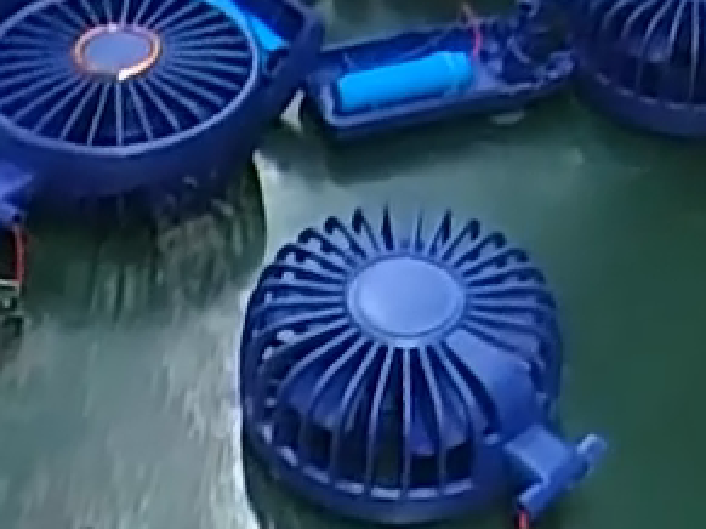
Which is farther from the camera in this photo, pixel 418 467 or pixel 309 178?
pixel 309 178

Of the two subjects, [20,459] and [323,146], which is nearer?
[20,459]

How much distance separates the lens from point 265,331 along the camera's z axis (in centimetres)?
36.8

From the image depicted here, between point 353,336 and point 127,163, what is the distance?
103 mm

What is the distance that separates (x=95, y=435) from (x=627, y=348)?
0.525 ft

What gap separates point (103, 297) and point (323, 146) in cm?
9.6

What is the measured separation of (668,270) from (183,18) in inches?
7.09

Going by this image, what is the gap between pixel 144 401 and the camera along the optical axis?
0.398 meters

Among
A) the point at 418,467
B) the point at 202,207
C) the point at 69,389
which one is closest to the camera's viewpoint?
the point at 418,467

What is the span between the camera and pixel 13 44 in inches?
17.78

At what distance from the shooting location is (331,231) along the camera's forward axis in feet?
1.266

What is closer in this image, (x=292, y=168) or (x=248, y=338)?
(x=248, y=338)

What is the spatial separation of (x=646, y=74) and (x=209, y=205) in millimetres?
155

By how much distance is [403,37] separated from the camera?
506mm

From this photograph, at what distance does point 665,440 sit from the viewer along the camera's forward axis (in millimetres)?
390

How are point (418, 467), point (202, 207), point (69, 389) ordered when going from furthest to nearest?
point (202, 207) → point (69, 389) → point (418, 467)

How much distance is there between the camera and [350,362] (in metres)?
0.352

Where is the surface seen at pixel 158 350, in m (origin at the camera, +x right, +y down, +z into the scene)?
(-0.057, 0.026, 0.419)

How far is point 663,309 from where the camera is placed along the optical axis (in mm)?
433

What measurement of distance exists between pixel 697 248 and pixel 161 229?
0.175 meters

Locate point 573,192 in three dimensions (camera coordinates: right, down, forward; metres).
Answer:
(0.076, -0.024, 0.469)

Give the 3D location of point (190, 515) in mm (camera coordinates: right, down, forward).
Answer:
(-42, 65, 368)

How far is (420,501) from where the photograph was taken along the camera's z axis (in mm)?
357
